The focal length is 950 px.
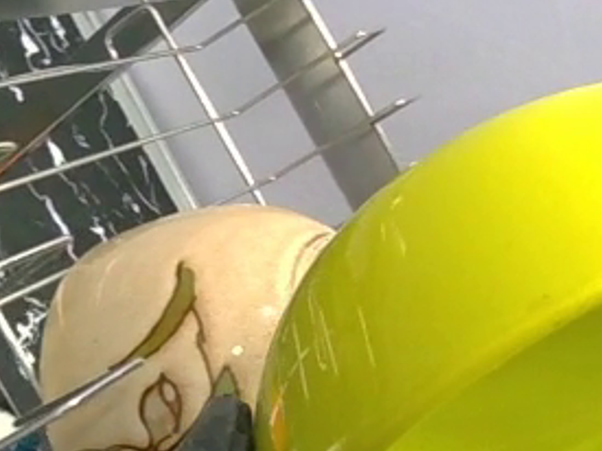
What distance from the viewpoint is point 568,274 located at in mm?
89

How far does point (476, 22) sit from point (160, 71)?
31.6cm

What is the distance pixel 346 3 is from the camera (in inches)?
32.99

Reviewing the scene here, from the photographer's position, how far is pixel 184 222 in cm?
25.4

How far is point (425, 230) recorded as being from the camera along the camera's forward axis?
10.4 centimetres

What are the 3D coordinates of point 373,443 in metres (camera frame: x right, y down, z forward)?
(0.007, 0.022, 0.092)

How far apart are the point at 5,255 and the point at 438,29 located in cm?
39.5

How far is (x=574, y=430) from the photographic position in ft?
0.575

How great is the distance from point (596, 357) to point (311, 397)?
0.086m

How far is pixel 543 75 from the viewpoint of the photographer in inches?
30.45

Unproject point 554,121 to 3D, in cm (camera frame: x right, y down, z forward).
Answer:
(2.9, -1.2, 10.9)

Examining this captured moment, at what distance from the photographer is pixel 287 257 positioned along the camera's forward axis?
0.782ft

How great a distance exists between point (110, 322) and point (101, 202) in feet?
1.933

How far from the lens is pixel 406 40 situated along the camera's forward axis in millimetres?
819

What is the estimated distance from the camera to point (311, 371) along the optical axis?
0.105 m

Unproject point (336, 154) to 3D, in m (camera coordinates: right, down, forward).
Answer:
(0.014, -0.028, 0.385)
